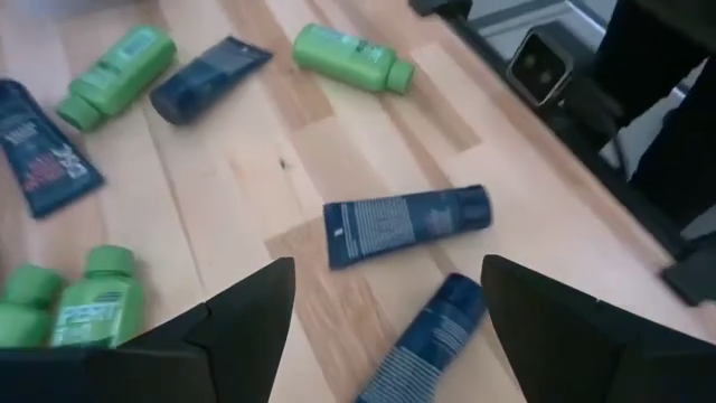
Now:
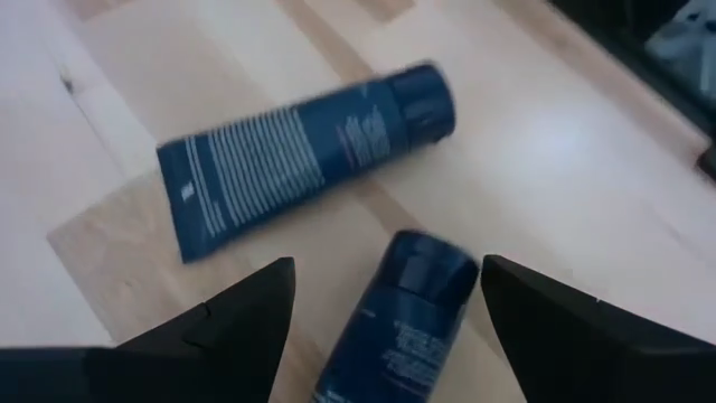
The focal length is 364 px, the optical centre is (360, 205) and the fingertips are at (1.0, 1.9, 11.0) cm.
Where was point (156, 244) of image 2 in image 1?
[316, 257]
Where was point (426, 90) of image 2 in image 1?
[477, 200]
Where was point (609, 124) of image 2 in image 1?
[599, 240]
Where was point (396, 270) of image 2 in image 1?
[447, 292]
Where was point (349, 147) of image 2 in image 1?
[430, 224]
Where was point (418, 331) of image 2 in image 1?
[454, 323]
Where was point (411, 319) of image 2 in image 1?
[451, 317]
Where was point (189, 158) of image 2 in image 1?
[342, 214]
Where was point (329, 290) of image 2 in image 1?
[406, 300]
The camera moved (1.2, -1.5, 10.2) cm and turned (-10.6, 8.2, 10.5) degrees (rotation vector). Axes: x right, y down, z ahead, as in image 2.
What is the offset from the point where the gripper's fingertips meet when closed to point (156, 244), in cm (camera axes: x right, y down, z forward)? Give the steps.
Match in image 1: (316, 257)
Lens distortion: small
Corrected for the turn = (316, 257) rotated by (10.6, -8.2, -10.5) degrees = (267, 202)
Disparity in x = 267 - 156 = 111 px
Pixels from centre = 267 - 360 = -93 px
Depth = (focal length × move right - pixels from centre × move ahead) / disparity = (364 × 1.2 - (-93) × 10.2) / 111 = (436.8 - (-948.6)) / 111 = 1385.4 / 111 = 12.5 cm
Right of the camera = (x - centre x) × depth / focal length = (156 - 360) × 12.5 / 364 = -7.0 cm
Down from the camera = (y - centre y) × depth / focal length = (244 - 205) × 12.5 / 364 = 1.3 cm
Offset = (right, down, depth) - fingertips = (-7.0, 1.3, 12.5) - (1.0, 1.9, 11.0) = (-8.0, -0.6, 1.5) cm
Is that point where the fingertips would close? no
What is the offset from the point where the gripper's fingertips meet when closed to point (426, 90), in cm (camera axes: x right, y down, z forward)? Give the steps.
Match in image 1: (477, 200)
Lens distortion: small
Corrected for the turn = (477, 200) rotated by (10.6, -8.2, -10.5) degrees = (415, 117)
Disparity in y = 117 - 90 = 27 px
Pixels from centre = 117 - 205 = -88 px
Depth = (focal length × move down - pixels from centre × move ahead) / disparity = (364 × (-1.5) - (-88) × 10.2) / 27 = (-546 - (-897.6)) / 27 = 351.6 / 27 = 13.0 cm
Right of the camera = (x - centre x) × depth / focal length = (426 - 360) × 13.0 / 364 = 2.4 cm
Down from the camera = (y - centre y) × depth / focal length = (90 - 205) × 13.0 / 364 = -4.1 cm
Offset = (right, down, depth) - fingertips = (2.4, -4.1, 13.0) - (1.0, 1.9, 11.0) = (1.4, -6.0, 2.0) cm
Is that point where the fingertips would close? no
